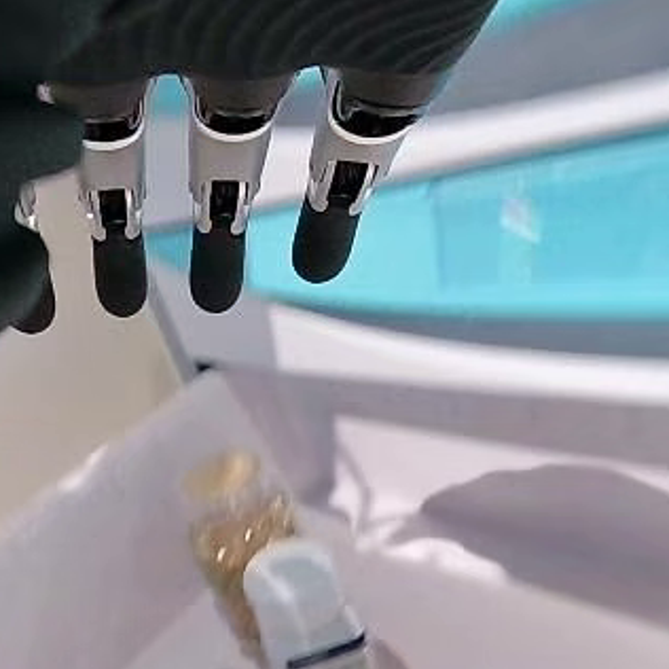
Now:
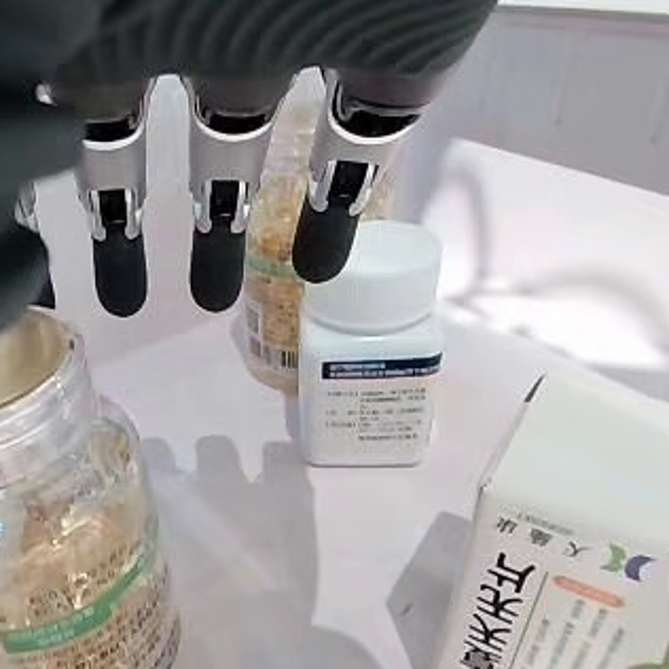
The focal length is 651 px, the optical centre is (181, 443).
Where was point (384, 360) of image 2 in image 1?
[326, 649]
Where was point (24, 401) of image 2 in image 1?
out of view
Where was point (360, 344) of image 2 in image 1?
[307, 642]
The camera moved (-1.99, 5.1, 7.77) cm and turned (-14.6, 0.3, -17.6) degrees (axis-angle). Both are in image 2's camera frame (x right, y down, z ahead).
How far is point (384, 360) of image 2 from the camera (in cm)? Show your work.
Match in image 1: (326, 649)
Lens distortion: small
Corrected for the turn = (326, 649) rotated by (14.6, -0.3, 17.6) degrees = (274, 510)
Parallax in y = 510 - 360 = 150 px
Pixels from centre = 510 - 443 = 67 px
Depth = (focal length × move down - pixels from centre × move ahead) / parallax = (651 × 5.1 - 67 × 7.77) / 150 = (3320.1 - 520.59) / 150 = 2799.51 / 150 = 18.7 cm
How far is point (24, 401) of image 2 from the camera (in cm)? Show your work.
Match in image 1: out of view, so can't triangulate
Depth ≈ 10.8 cm
